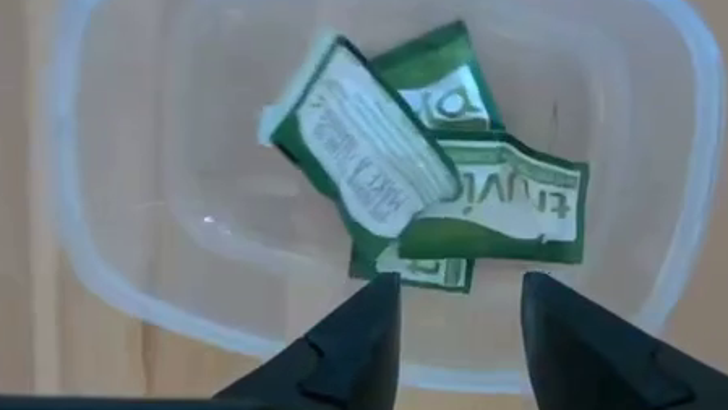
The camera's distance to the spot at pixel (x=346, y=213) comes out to 144 millimeters.
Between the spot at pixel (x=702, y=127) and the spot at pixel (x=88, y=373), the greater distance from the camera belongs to the spot at pixel (x=88, y=373).
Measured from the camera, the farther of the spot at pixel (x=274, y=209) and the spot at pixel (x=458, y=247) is the spot at pixel (x=274, y=209).
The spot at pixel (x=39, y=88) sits 177 millimeters from the camera.
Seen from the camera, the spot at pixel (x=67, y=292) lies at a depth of 190 millimeters.
